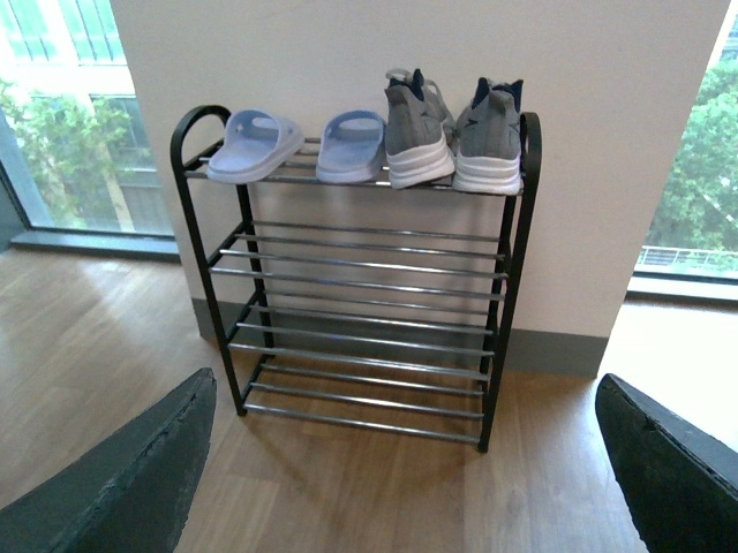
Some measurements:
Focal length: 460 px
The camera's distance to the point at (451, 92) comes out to 28.3 inches.
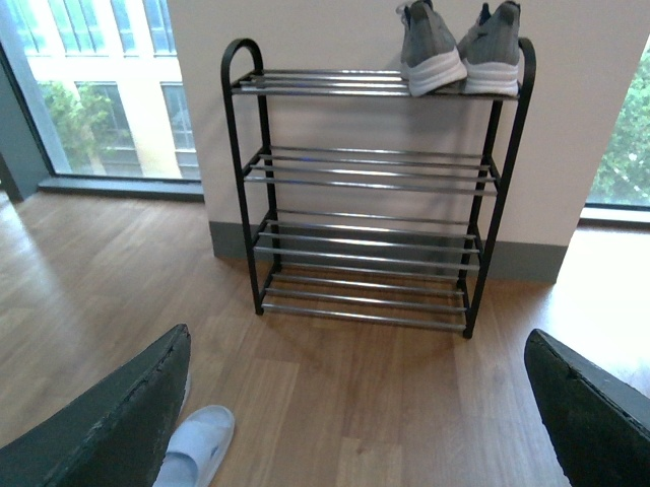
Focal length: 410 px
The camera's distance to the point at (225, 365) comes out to 30.9 inches.
